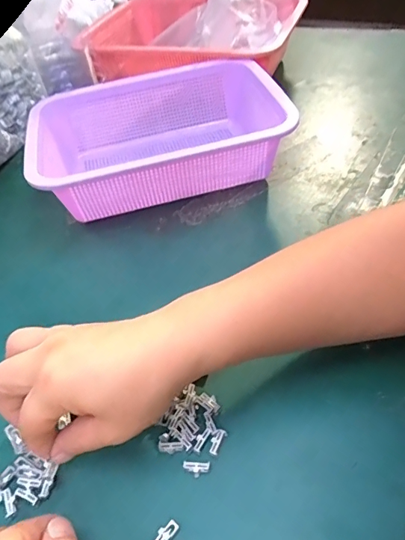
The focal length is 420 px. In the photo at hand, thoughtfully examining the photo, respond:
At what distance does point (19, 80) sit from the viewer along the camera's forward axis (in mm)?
553

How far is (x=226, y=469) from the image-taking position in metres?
0.265

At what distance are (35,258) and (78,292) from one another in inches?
3.03

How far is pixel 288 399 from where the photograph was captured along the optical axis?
0.289 metres

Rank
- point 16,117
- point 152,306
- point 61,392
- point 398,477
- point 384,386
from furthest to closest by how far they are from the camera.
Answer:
1. point 16,117
2. point 152,306
3. point 384,386
4. point 398,477
5. point 61,392

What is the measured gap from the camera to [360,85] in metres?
0.590

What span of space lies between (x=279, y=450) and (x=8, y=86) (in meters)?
0.541

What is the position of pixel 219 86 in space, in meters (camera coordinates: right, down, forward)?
(0.021, -0.225, 0.520)

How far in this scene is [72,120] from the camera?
507 mm

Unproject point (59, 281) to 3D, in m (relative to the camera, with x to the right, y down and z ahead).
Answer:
(-0.132, 0.011, 0.391)

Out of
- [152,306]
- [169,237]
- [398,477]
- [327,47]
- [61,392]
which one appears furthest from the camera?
[327,47]

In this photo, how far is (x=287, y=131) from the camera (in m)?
0.396

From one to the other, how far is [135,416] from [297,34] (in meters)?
0.661

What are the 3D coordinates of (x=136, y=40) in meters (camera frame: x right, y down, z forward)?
(-0.110, -0.382, 0.706)

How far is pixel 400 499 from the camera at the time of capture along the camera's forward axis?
245mm

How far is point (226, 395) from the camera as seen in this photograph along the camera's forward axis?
0.959ft

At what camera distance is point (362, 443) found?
269mm

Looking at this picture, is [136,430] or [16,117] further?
[16,117]

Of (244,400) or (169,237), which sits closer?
(244,400)

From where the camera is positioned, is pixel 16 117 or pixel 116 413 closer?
pixel 116 413

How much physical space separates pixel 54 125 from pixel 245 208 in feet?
0.795

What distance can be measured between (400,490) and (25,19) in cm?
77.9

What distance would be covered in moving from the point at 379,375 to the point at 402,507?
8.2 cm
